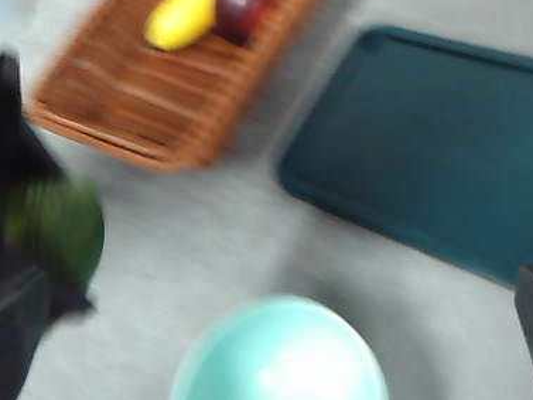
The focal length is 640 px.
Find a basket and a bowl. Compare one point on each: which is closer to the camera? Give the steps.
Basket: at (161, 110), depth ~ 55.4 cm
Bowl: at (280, 390), depth ~ 40.2 cm
Comparison: 40.2 < 55.4
Closer to the camera: bowl
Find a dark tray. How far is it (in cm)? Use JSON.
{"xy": [491, 160], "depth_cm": 43.1}
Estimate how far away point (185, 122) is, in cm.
53.7
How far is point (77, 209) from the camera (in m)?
0.31
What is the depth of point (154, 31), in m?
0.56
